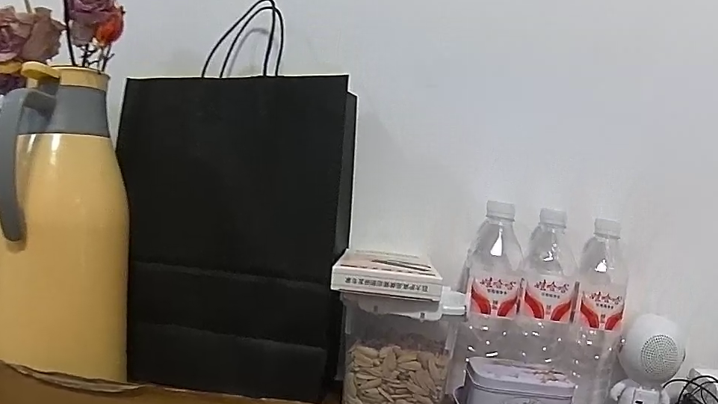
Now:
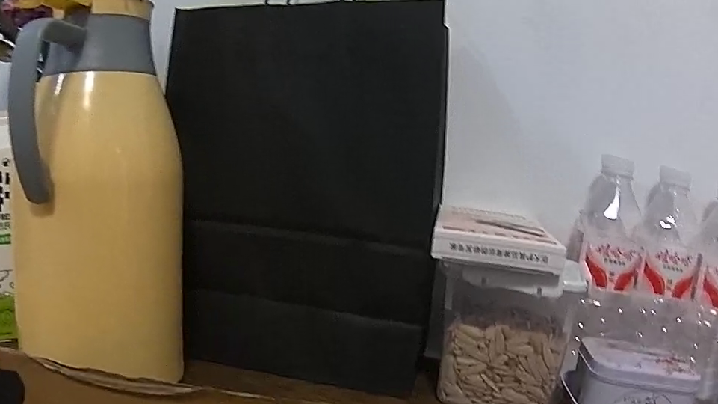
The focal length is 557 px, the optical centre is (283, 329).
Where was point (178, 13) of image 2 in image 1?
[129, 81]
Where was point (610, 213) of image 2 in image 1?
[495, 251]
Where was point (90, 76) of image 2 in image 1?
[57, 137]
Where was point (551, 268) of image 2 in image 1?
[431, 295]
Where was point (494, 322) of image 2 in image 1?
[388, 343]
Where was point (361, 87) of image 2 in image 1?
[277, 149]
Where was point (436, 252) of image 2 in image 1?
[335, 285]
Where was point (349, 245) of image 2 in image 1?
[265, 281]
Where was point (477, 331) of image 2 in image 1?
[372, 351]
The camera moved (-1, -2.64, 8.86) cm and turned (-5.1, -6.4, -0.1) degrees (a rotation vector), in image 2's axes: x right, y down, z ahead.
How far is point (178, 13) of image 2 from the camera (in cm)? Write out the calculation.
In image 1: (129, 81)
Lens distortion: too large to triangulate
Depth ≈ 44.5 cm
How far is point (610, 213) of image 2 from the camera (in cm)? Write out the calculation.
In image 1: (495, 251)
Lens distortion: too large to triangulate
Depth ≈ 43.4 cm
